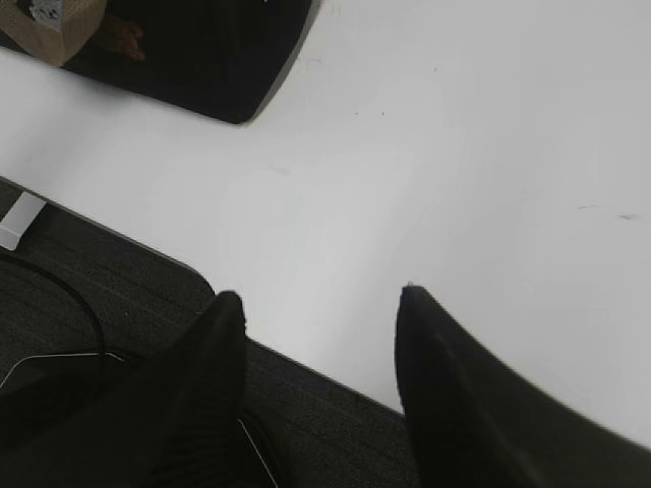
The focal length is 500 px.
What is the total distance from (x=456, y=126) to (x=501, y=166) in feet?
0.140

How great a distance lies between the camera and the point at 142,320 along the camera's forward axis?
1.043 metres

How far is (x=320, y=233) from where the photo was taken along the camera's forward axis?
0.332 meters

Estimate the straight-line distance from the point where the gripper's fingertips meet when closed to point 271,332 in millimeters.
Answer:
196

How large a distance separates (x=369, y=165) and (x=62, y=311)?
0.961m

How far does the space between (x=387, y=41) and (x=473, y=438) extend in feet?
1.180

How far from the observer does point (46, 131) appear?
0.366 m

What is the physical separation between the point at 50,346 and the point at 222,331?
1122 millimetres

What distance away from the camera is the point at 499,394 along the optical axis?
76 millimetres

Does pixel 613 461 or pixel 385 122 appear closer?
pixel 613 461

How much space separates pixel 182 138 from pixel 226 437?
0.292 metres

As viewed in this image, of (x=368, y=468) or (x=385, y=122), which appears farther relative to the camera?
(x=368, y=468)

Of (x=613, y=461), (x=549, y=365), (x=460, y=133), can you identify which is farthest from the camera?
(x=460, y=133)

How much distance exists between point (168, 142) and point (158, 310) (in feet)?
2.517

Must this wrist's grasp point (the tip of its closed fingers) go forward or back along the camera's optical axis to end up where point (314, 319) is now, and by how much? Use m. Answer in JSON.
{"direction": "forward", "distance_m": 0.190}

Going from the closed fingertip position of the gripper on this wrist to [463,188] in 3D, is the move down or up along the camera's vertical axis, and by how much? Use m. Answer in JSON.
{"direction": "up", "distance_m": 0.051}

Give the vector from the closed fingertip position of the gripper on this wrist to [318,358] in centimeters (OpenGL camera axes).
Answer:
(-0.4, -5.5, -18.2)

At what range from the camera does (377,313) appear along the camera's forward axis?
1.022 ft

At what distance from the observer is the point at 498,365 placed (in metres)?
0.085

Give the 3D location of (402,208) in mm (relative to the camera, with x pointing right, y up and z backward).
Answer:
(50, 11, -336)

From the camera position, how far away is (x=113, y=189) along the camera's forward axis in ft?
1.140

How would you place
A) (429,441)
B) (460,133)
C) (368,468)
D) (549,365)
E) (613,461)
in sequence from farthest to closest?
(368,468) > (460,133) > (549,365) > (429,441) > (613,461)

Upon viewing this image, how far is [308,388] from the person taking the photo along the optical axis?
3.220 feet

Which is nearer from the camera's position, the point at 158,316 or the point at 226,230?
the point at 226,230

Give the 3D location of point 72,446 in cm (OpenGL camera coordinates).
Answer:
(-3.2, -2.7, -6.2)

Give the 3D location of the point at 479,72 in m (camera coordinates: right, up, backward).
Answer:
(0.113, 0.114, -0.372)

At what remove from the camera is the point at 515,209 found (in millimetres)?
333
